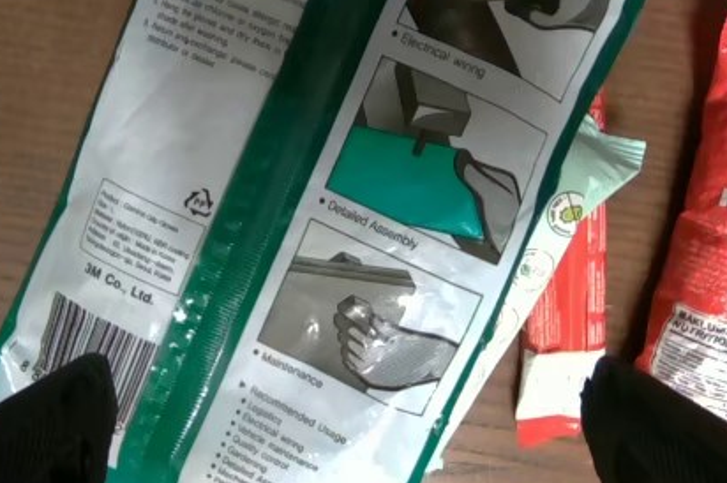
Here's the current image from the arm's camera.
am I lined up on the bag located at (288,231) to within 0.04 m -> Yep
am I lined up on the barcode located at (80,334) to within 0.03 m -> Nope
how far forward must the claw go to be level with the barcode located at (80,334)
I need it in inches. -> 2.2 in
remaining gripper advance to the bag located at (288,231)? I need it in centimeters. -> 6.0 cm
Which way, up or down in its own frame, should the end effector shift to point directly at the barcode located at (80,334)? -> Down
